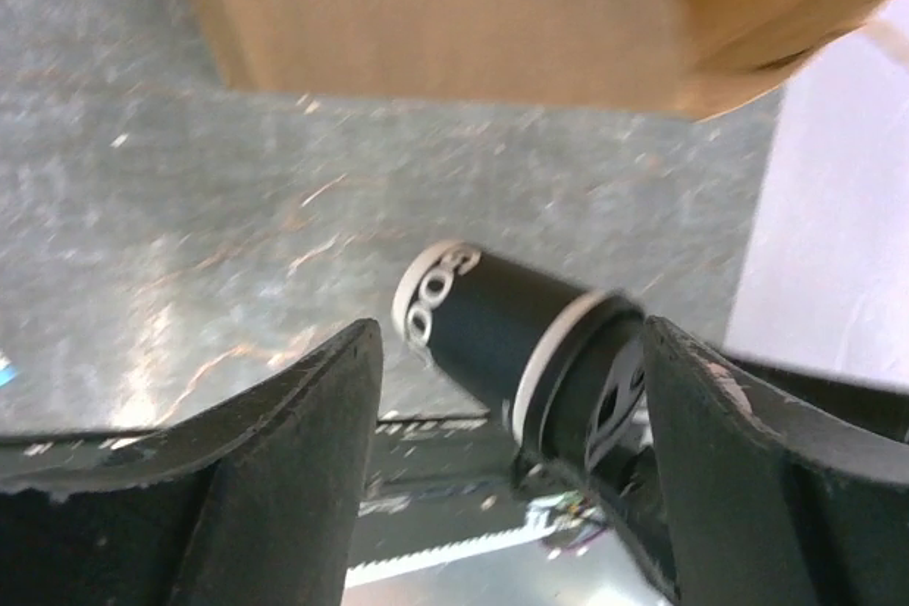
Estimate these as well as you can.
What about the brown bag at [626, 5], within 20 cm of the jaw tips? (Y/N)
Y.
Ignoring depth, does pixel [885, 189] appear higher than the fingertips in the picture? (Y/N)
Y.
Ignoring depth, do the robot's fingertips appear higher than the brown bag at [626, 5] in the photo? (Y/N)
N.
